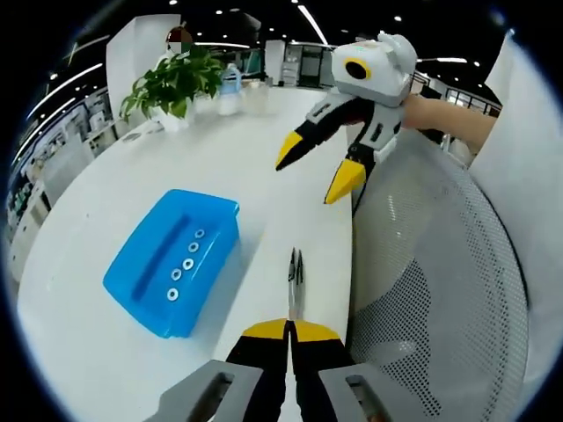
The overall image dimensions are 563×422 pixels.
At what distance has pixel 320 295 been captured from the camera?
0.659ft

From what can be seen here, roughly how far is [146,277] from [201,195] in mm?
136

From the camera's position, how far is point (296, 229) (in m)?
0.262

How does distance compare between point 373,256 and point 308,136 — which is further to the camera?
point 373,256

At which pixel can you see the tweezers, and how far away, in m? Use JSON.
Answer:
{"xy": [296, 281], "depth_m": 0.211}

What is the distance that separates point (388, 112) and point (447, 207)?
0.441 ft

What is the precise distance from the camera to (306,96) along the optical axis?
1025 mm

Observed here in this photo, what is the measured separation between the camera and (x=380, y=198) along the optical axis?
28.4cm

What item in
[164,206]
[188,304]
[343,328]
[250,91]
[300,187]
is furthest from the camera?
[250,91]

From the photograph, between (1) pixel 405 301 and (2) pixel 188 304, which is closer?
(2) pixel 188 304

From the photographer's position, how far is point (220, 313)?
0.178 m

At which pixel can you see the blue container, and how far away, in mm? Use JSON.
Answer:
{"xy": [208, 284], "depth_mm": 187}

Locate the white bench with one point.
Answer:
(115, 202)

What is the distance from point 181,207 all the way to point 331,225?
0.226m

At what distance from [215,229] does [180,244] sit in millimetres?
57

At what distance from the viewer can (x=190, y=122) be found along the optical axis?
544 millimetres

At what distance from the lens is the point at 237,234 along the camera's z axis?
23.9 centimetres

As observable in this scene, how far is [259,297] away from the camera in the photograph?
7.67 inches

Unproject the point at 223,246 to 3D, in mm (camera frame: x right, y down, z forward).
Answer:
(-79, 20, 206)

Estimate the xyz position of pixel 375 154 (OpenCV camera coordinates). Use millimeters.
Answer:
(78, -71, 152)
